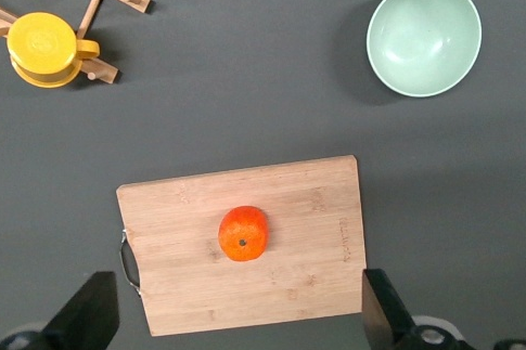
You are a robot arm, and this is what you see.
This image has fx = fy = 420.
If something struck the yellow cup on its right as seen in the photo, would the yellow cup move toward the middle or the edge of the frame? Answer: the edge
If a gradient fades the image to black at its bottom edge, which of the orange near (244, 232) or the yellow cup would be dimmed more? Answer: the orange
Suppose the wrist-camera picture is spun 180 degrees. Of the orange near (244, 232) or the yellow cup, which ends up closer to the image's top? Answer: the orange
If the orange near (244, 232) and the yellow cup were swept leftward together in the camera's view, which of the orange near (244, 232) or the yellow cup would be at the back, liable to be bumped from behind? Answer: the orange
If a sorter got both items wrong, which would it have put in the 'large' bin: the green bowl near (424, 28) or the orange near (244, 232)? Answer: the orange
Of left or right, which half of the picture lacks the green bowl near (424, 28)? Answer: left
